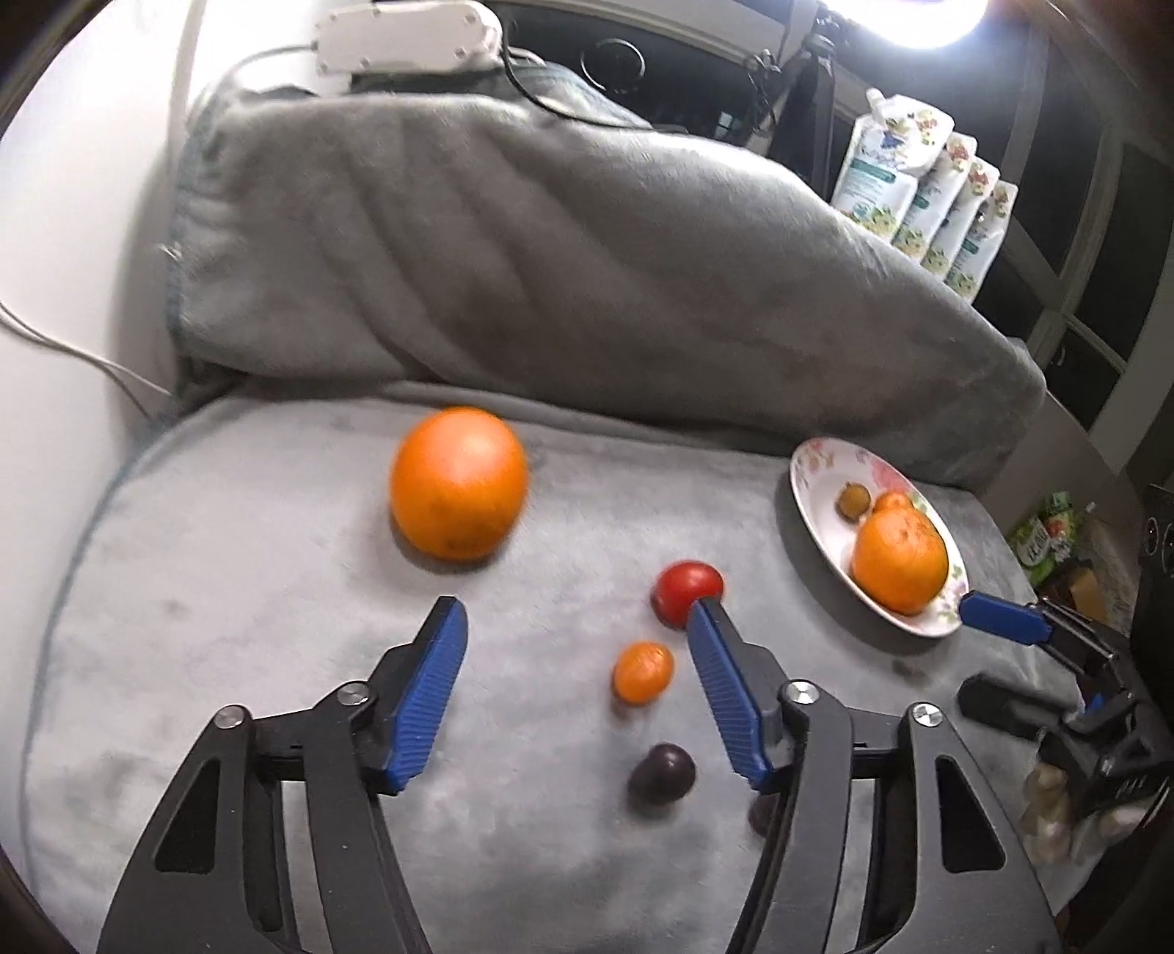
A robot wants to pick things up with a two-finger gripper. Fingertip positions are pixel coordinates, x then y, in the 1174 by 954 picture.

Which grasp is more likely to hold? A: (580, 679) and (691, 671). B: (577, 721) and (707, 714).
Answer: A

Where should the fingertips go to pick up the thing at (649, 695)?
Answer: [[601, 642], [677, 712]]

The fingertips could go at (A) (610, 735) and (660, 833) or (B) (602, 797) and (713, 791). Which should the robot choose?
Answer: B

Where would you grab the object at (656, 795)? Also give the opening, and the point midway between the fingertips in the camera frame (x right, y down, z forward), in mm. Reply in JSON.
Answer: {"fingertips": [[638, 725], [680, 824]], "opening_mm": 46, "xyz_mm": [32, 113, 149]}

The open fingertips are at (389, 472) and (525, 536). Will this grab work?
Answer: Yes

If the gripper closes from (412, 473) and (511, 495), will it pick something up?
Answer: No

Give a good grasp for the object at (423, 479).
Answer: [[368, 489], [547, 503]]

